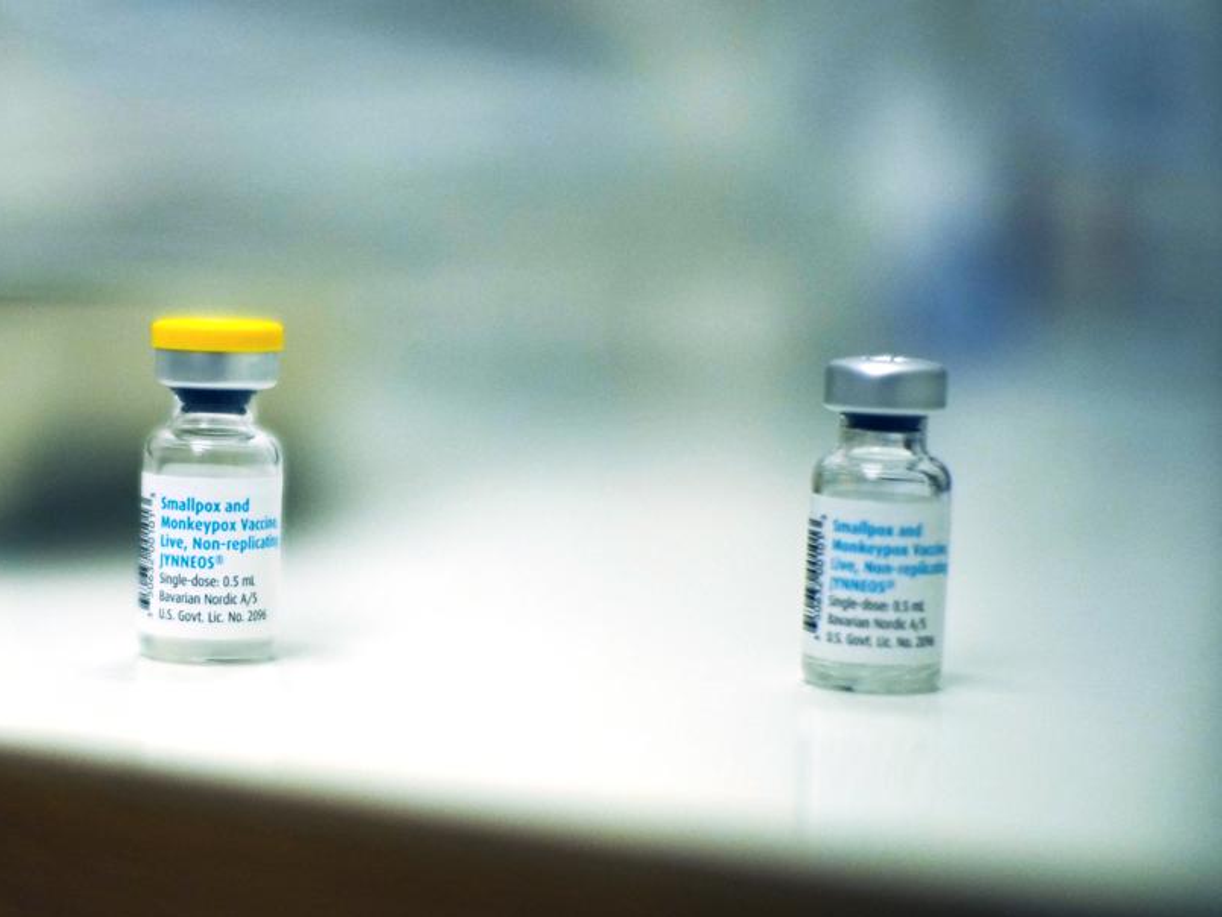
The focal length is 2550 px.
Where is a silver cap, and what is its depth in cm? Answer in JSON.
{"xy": [885, 384], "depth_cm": 28.5}
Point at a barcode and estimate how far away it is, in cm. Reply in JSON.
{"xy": [812, 576], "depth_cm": 29.2}
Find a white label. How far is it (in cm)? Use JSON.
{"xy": [876, 580], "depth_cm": 28.6}
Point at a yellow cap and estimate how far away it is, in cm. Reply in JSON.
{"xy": [216, 334], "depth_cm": 29.5}
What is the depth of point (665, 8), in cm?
38.9
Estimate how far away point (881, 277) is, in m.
0.382
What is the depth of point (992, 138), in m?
0.374
